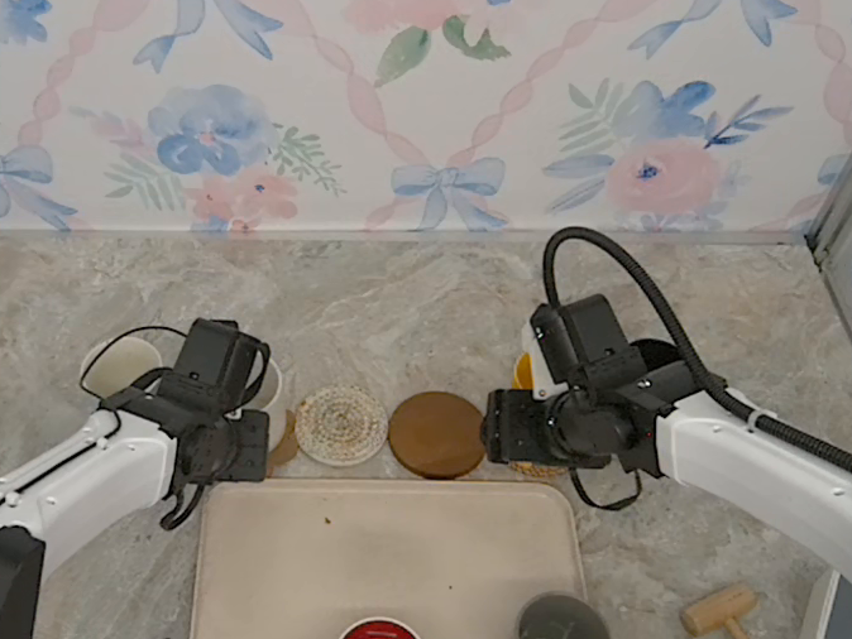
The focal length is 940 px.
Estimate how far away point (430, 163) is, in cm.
118.5
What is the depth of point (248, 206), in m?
1.232
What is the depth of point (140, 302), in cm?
116.6
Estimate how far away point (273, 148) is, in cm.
116.8
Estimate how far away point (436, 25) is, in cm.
103.7
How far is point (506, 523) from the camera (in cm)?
97.6
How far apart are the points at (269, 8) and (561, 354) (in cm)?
51.6
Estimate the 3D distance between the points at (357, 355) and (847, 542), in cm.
64.6
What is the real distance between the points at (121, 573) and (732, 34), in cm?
87.3
